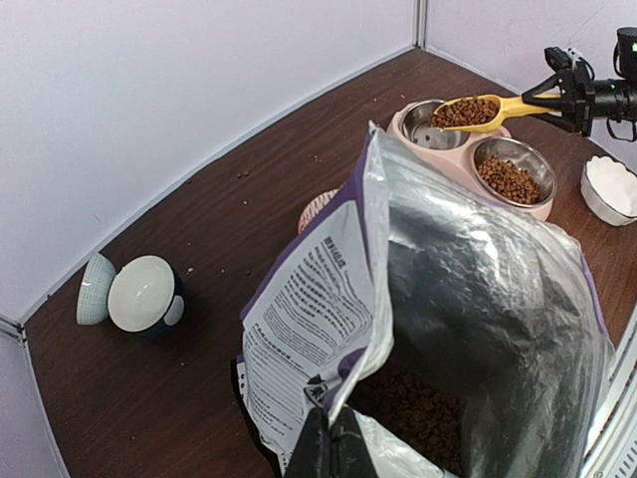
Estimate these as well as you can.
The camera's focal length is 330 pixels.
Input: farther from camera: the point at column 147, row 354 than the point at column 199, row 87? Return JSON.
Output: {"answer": false}
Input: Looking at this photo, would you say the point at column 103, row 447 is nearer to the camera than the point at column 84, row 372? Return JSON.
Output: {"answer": true}
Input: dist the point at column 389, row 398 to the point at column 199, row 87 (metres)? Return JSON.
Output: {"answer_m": 0.552}
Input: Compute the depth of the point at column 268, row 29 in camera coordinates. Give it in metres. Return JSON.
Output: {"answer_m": 0.509}
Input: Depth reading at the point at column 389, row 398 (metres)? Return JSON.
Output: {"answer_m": 0.347}
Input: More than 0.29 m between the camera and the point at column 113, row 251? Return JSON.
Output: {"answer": true}
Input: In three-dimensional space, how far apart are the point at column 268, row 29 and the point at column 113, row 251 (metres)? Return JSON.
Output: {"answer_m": 0.483}
